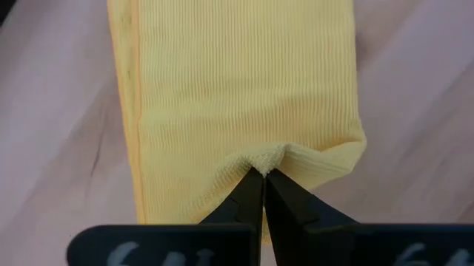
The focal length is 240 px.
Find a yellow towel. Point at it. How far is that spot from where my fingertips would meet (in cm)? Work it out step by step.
Where the fingertips would meet: pixel (261, 177), depth ≈ 11.0 cm
Yellow towel: pixel (235, 66), depth ≈ 14.5 cm
Ahead = object depth - fingertip depth = 14.5 - 11.0 = 3.5 cm
Right of the fingertips ≈ -1.2 cm
Down from the fingertips ≈ -6.1 cm
Straight-line distance = sqrt(ahead^2 + right^2 + down^2) = sqrt(3.5^2 + (-1.2)^2 + (-6.1)^2) = 7.1 cm
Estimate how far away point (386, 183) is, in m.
0.145
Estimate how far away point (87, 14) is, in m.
0.170
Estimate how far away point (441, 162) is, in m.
0.140
